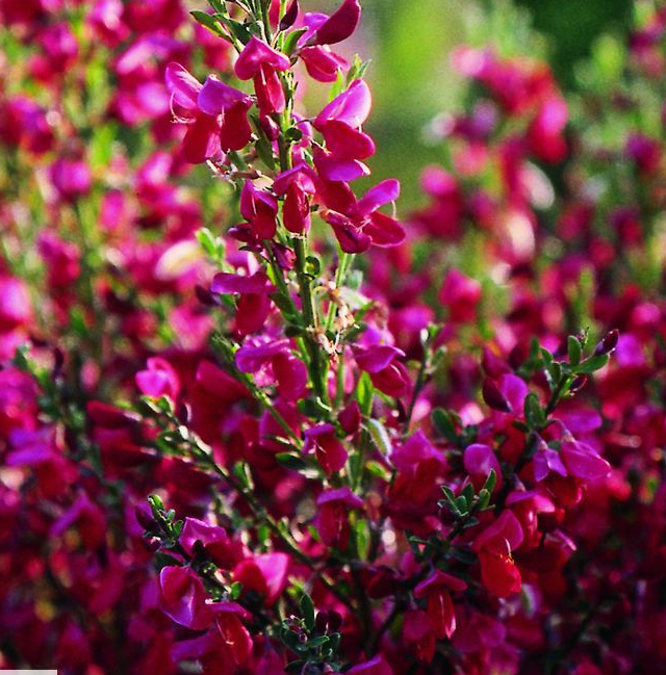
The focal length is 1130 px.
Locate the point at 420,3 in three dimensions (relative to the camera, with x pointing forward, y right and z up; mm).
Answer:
(11502, 913, 3471)

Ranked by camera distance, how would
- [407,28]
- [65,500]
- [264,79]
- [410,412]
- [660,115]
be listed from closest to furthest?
[264,79], [410,412], [65,500], [660,115], [407,28]

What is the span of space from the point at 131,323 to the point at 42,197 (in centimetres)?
36

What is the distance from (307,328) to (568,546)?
0.25m

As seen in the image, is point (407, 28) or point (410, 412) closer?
point (410, 412)

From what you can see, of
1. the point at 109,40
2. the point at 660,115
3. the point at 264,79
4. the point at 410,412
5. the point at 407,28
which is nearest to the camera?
the point at 264,79

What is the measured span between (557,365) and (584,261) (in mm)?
937

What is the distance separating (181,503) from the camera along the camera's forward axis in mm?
960

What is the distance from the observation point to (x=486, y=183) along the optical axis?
1.92 meters

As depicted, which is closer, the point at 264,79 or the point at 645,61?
the point at 264,79

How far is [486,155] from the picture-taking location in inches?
74.8

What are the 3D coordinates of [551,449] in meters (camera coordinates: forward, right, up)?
(0.79, 0.15, -0.08)

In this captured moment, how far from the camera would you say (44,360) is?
1397 millimetres

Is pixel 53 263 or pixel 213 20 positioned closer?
pixel 213 20

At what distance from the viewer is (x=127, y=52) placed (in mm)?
1244

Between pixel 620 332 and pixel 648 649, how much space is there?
33 cm

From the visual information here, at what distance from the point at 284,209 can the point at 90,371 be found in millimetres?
678

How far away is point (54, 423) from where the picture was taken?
3.47 feet

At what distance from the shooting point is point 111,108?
1303 mm

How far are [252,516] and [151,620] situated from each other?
13cm

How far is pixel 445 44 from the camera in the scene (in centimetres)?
1201

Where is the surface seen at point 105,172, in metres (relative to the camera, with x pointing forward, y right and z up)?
(1.35, -0.27, 0.20)

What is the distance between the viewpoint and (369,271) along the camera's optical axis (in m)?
1.38
